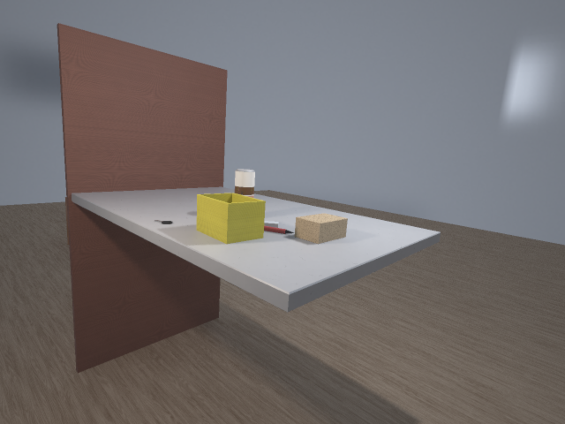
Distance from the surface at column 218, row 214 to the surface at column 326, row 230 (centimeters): 23.2 centimeters
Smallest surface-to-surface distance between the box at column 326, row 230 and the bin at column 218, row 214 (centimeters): 7.4 centimeters
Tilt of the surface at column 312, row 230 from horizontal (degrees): 90°
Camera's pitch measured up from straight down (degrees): 79°
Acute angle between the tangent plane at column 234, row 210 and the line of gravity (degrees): 0°
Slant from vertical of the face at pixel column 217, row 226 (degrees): 0°
